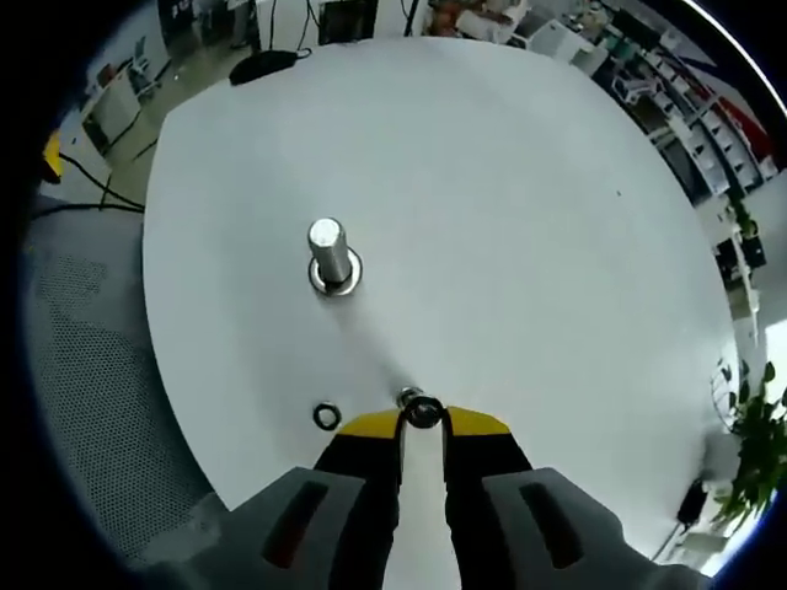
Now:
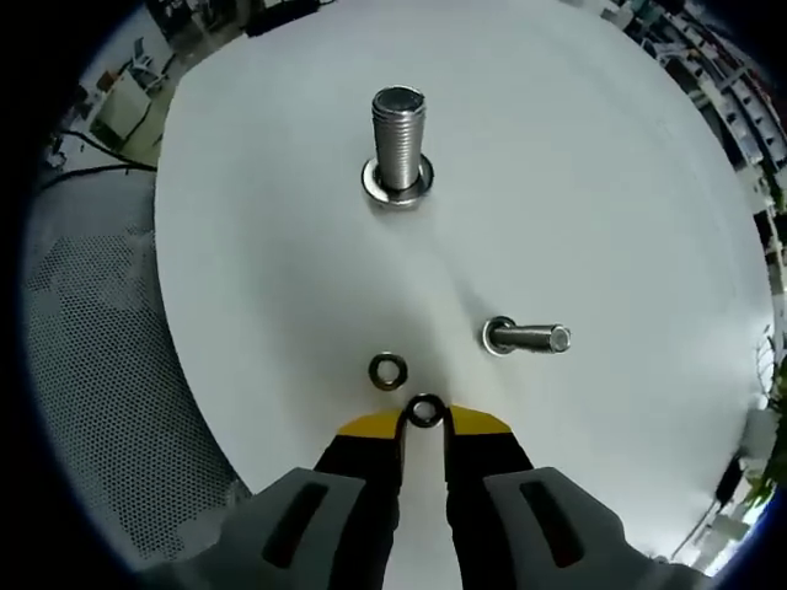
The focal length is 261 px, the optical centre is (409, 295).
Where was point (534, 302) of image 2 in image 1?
[443, 367]
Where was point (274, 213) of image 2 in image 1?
[243, 287]
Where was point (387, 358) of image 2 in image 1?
[327, 407]
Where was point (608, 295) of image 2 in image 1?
[517, 357]
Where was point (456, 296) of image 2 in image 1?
[379, 363]
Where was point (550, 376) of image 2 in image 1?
hidden
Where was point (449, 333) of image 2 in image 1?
[373, 390]
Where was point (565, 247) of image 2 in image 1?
[476, 320]
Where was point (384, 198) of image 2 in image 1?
[323, 288]
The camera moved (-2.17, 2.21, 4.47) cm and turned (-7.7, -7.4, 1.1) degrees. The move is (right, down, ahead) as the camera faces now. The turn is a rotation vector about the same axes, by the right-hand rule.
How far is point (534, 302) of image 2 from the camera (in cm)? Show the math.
Same point in image 1: (443, 367)
Lens distortion: too large to triangulate
Depth by eye ~ 13.5 cm
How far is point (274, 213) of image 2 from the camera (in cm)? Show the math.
Same point in image 1: (243, 287)
Lens distortion: too large to triangulate
Depth by eye ~ 13.8 cm
